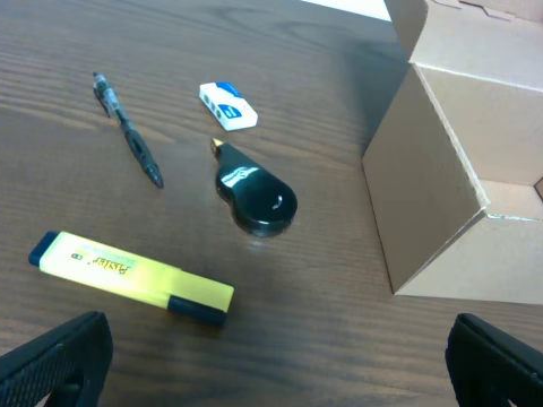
Input: Tell me which of pixel (348, 382) and pixel (527, 67) sits nearer to the lens.
Output: Pixel (348, 382).
Input: Tell me which of pixel (121, 331) and pixel (325, 131) sits nearer to the lens.
Output: Pixel (121, 331).
Input: Tell me which of pixel (131, 351) and pixel (290, 18) sits nearer to the lens.
Output: Pixel (131, 351).
